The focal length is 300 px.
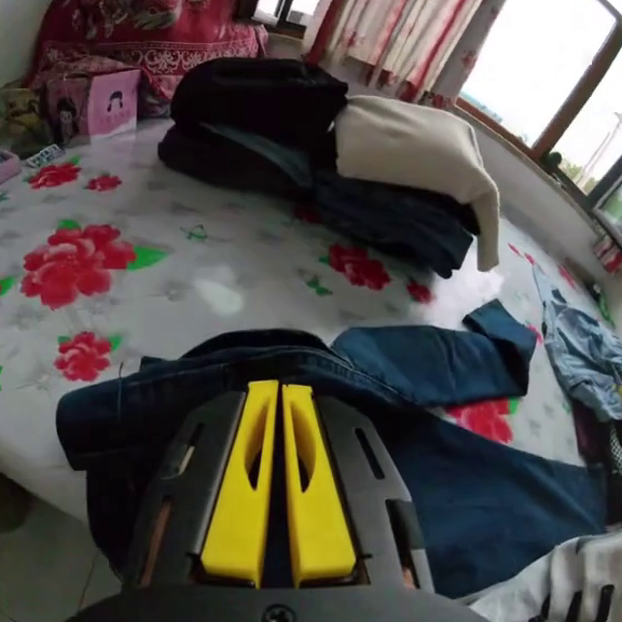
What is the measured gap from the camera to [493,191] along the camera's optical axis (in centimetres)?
52.1

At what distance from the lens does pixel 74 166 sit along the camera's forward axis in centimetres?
60.9

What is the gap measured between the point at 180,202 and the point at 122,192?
0.455ft

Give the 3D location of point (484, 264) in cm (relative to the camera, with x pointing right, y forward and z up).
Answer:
(38.8, 63.2, 12.0)

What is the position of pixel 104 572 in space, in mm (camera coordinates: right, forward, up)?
(-685, 579, -815)

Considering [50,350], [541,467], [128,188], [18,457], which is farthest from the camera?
[128,188]

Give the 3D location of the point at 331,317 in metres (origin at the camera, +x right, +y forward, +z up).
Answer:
(0.035, 0.523, -0.010)

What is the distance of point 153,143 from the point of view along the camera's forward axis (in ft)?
2.57

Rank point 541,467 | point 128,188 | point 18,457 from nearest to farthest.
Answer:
point 18,457
point 541,467
point 128,188

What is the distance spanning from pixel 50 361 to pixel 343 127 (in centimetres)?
64.3

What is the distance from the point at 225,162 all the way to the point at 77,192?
342 millimetres

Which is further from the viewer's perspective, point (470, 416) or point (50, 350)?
point (470, 416)

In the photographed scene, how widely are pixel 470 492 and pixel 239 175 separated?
2.539 ft

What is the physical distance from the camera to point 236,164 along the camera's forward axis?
2.155ft

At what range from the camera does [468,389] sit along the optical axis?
0.50 meters

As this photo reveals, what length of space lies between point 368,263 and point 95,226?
56.0 cm

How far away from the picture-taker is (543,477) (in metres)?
0.43

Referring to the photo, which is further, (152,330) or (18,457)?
(152,330)

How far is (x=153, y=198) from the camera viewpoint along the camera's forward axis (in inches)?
23.22

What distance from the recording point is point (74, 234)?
45.6 cm

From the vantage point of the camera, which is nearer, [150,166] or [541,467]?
[541,467]

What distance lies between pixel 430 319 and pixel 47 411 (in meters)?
0.69

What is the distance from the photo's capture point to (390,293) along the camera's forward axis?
25.01 inches
